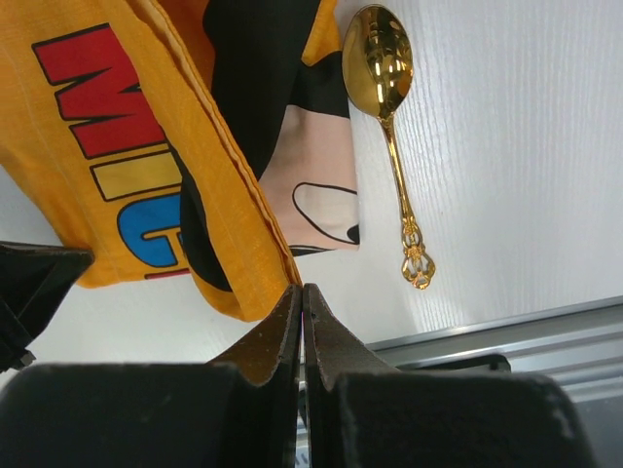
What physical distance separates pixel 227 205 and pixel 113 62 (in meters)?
0.141

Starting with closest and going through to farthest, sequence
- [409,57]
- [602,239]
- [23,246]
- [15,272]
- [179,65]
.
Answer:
[179,65], [409,57], [15,272], [23,246], [602,239]

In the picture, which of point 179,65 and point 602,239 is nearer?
point 179,65

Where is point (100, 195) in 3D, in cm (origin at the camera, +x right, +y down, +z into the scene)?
(-15.4, -3.1, 27.7)

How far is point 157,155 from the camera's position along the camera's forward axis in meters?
0.262

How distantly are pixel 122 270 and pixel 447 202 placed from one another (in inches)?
10.19

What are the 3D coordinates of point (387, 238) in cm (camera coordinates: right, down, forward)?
(5.8, 0.1, 29.1)

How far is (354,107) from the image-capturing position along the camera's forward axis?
0.813 ft

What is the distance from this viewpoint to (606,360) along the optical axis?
1.124 feet

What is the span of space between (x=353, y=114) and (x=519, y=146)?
0.116 m

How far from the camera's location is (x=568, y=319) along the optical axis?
327mm

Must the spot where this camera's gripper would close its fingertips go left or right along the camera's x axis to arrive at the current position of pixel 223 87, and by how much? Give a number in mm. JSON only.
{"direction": "left", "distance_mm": 51}

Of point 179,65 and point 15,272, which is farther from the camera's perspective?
point 15,272

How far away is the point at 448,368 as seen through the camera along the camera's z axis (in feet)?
1.143

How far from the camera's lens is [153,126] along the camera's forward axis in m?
0.253

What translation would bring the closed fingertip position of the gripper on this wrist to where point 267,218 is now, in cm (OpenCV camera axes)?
(-1.5, -2.8, 1.3)

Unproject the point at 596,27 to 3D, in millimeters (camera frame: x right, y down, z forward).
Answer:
(171, -125, 227)

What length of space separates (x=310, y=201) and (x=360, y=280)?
0.080 m

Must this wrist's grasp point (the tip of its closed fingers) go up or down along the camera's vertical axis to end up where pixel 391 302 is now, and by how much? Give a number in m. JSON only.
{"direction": "down", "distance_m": 0.034}

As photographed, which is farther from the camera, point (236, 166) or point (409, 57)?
point (409, 57)

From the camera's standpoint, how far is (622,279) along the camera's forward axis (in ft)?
1.003

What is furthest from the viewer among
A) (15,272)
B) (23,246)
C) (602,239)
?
(602,239)

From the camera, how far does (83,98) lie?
246mm

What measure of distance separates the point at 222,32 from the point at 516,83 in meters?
0.185

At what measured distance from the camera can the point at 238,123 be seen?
24.3cm

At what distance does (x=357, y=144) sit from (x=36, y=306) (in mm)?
243

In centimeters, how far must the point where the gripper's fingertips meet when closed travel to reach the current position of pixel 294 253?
14.7
